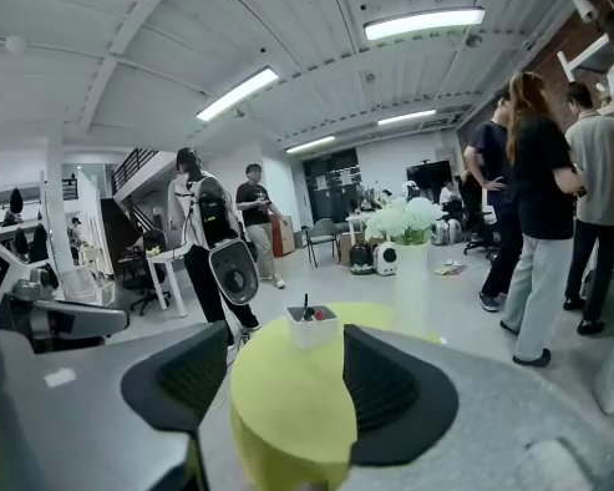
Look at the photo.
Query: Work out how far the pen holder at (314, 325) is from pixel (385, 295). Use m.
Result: 1.64 m
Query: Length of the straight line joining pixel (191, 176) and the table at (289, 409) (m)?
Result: 1.34 m
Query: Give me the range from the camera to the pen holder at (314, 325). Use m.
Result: 0.42 m
